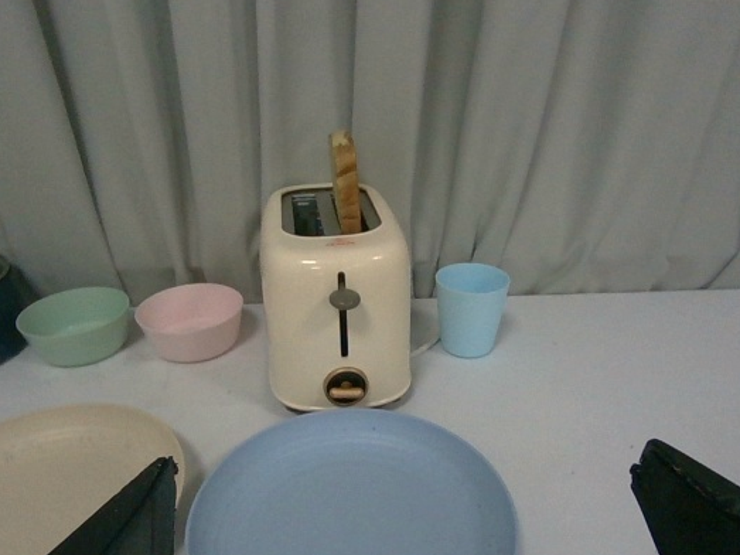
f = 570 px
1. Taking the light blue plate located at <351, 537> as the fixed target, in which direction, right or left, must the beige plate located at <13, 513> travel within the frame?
Right.
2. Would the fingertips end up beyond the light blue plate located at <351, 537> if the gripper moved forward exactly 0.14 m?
No.
